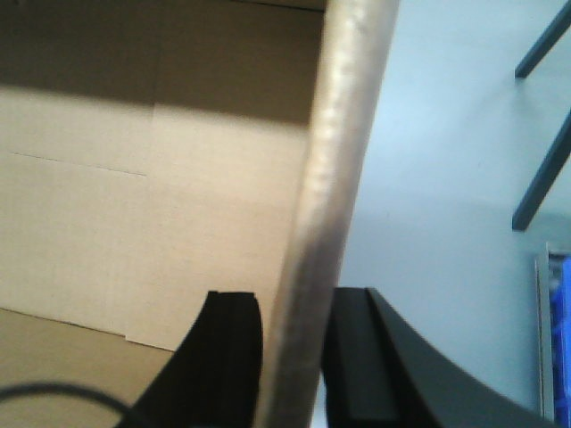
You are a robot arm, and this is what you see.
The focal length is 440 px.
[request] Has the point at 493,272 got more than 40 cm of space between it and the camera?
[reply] Yes
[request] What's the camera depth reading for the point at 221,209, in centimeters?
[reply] 32.2
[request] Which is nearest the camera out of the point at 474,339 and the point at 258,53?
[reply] point at 258,53
